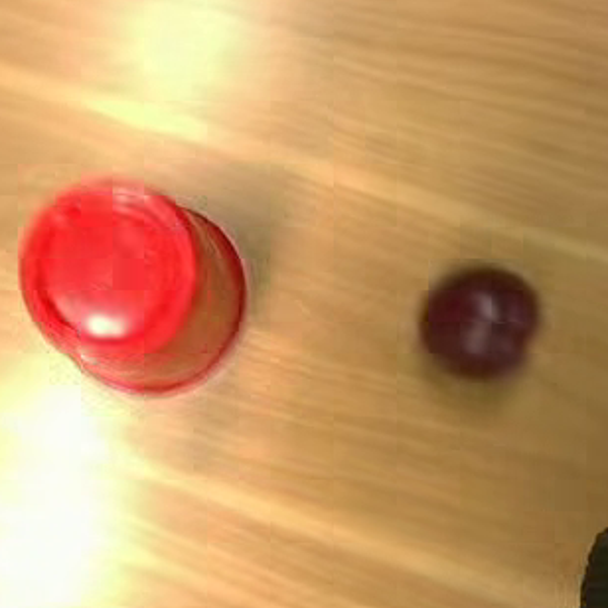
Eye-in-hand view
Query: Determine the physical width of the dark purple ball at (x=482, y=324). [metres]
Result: About 0.046m, judging by the image.
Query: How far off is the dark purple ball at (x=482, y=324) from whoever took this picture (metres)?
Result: That's 0.321m.
